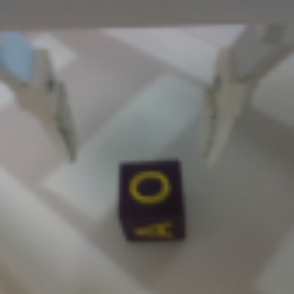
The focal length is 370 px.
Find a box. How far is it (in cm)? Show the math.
Position in the image: (152, 208)
Edge pixels: (152, 162), (152, 239)
Size in pixels = 239 - 162 = 77 px
Actual size ~ 3.9 cm
Distance = focal length * actual size / size in pixels = 370 * 3.9 / 77 = 18.7 cm
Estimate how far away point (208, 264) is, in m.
0.187
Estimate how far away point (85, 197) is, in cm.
21.5
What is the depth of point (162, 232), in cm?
18.5
